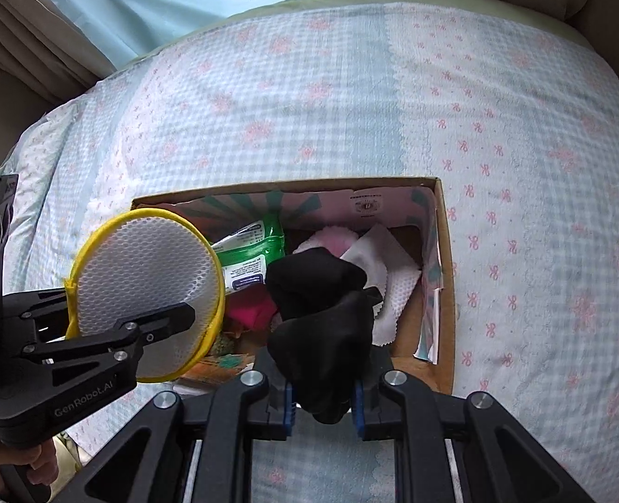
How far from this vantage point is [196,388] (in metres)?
0.208

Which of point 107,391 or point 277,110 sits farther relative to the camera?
point 277,110

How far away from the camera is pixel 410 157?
1.008ft

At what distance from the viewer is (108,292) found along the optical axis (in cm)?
13.8

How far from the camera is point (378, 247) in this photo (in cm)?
26.1

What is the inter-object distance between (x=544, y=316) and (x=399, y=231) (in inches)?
7.51

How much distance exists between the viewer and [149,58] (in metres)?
0.555

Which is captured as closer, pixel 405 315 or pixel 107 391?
pixel 107 391

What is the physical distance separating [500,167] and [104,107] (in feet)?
2.980

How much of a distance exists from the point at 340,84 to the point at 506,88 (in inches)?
9.75

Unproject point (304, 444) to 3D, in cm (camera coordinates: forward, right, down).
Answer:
(25.7, -0.7, 20.7)

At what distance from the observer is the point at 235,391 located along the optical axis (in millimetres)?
78

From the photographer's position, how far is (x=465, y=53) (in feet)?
1.034

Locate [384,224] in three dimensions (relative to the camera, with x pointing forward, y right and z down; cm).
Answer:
(27.7, 7.5, -2.7)

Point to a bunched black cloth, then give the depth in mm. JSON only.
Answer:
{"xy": [319, 305], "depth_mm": 105}

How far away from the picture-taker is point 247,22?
460 mm

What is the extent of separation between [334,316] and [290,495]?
29.8 centimetres

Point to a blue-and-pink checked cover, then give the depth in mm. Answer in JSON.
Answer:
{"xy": [319, 119], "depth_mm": 351}

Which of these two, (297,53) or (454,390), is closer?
(454,390)
